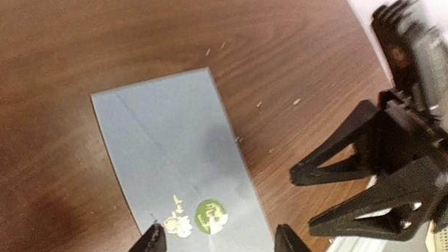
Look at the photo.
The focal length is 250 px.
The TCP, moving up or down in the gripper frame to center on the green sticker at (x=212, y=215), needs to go 3 inches down.
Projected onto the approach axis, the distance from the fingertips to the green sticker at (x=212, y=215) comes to 3 inches.
